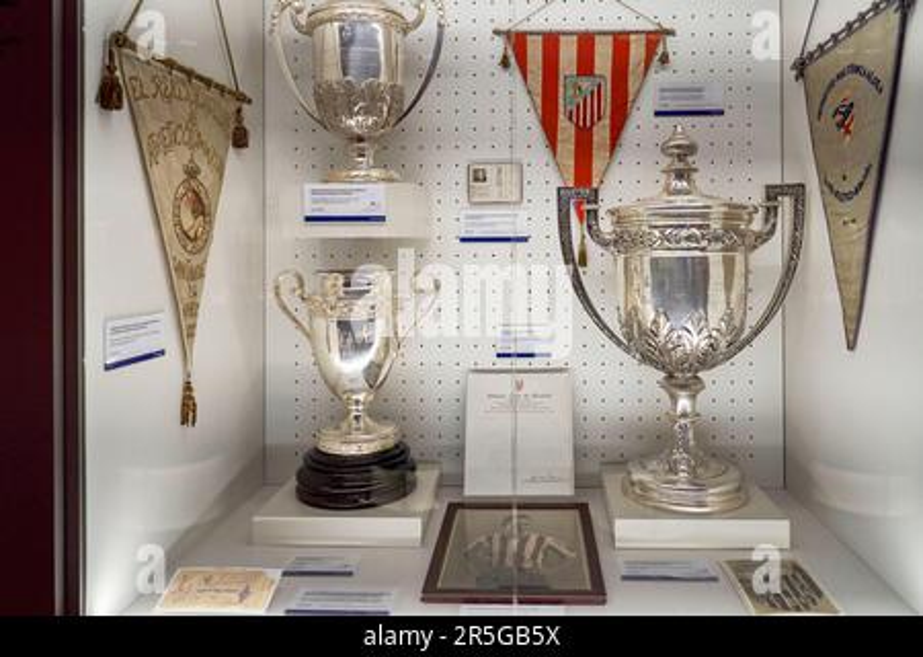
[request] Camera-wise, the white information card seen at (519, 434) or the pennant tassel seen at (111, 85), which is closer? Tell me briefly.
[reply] Looks like the pennant tassel.
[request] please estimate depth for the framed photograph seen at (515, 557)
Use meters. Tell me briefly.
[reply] 1.78 meters.
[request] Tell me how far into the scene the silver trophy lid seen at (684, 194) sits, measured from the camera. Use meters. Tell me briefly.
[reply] Around 1.91 meters.
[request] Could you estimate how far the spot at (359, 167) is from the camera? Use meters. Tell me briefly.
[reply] Somewhere near 2.03 meters.
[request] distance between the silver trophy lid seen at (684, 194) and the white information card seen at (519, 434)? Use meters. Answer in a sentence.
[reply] I get 0.59 meters.
